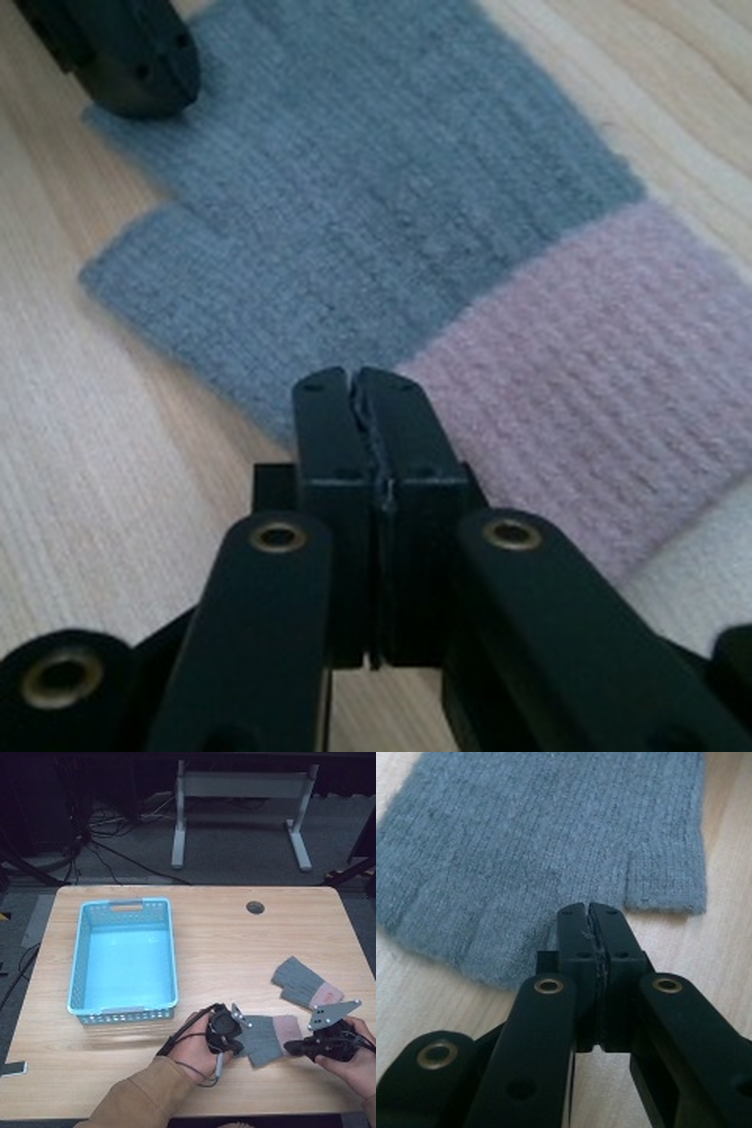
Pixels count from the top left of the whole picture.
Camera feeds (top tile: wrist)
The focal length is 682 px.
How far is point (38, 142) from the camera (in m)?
0.165
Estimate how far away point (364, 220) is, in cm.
14.0
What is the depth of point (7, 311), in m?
0.149
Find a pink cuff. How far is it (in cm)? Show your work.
Location: (634, 362)
Edge pixels: (537, 260), (713, 500)
Size in the image = sqrt((713 - 537)^2 + (500 - 260)^2) = 298 px
Real size ≈ 5.1 cm
Depth = focal length * real size / size in the image = 682 * 5.1 / 298 = 11.7 cm
